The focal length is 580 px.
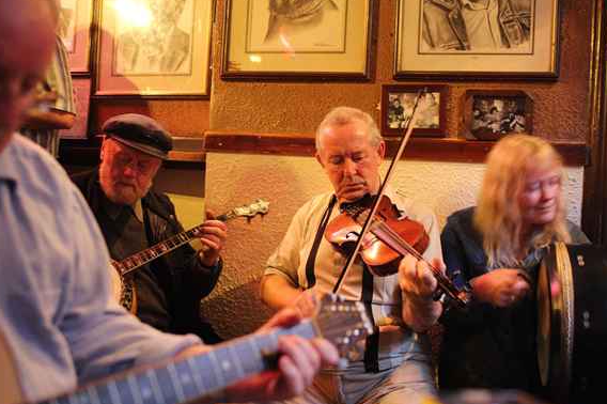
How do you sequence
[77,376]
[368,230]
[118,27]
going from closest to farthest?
1. [77,376]
2. [368,230]
3. [118,27]

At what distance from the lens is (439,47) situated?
223 centimetres

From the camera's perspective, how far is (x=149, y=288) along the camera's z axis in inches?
83.1

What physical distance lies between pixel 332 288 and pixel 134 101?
4.53 ft

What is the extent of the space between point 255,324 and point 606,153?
1.49 metres

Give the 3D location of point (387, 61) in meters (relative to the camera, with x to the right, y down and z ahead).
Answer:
(0.33, -0.55, 2.28)

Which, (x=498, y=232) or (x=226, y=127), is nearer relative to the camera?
(x=498, y=232)

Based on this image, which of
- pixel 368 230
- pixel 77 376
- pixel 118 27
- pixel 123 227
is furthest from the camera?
pixel 118 27

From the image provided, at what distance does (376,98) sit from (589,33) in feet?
2.66

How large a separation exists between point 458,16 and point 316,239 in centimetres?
102

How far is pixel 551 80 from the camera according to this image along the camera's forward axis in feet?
7.05

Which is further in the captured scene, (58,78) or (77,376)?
(58,78)

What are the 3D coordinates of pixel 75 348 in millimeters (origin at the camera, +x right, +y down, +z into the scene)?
(-395, 254, 1007)

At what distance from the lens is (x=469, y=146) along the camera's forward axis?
7.15 ft

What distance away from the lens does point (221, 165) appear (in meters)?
2.38

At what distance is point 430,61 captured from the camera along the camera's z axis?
223 centimetres

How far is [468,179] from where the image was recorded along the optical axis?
7.23ft

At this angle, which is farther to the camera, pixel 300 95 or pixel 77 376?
pixel 300 95

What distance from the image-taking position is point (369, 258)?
1802 millimetres

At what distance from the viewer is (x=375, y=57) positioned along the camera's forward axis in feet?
7.48

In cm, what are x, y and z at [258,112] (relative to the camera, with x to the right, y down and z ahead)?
(-19, -37, 239)

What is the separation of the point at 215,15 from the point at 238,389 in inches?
75.3

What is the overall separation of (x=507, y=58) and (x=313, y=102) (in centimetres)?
75
